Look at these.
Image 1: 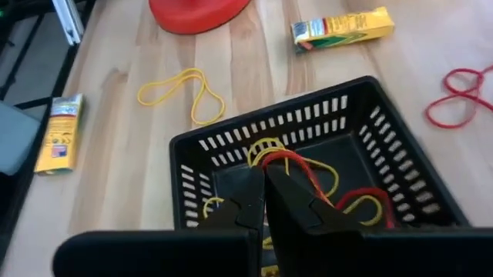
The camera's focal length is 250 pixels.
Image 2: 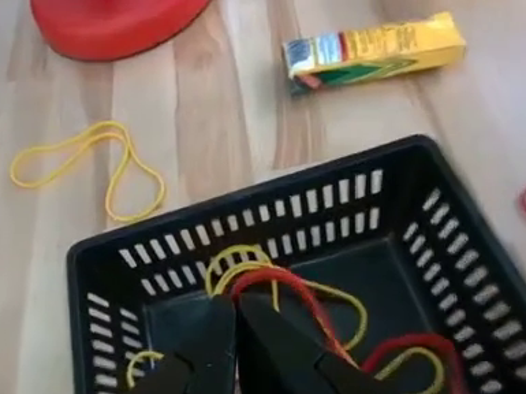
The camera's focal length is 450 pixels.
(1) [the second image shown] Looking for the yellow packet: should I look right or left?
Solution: right
